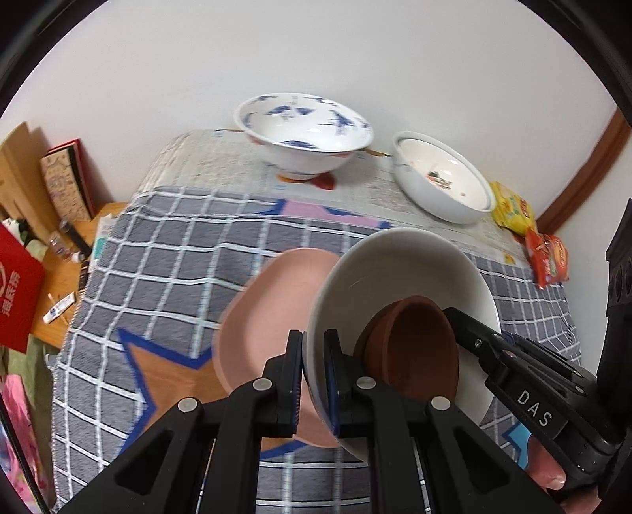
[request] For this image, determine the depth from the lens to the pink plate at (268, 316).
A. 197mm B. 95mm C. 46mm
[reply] A
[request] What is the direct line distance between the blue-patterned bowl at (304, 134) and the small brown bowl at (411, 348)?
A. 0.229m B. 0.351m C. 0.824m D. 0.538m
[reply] B
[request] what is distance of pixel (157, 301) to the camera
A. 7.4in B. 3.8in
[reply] A
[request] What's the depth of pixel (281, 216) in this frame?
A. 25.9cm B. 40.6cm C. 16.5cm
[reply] A
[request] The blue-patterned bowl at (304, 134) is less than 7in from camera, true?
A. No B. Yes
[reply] A
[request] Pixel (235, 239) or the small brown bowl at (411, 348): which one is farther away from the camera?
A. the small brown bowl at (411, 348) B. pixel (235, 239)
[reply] B
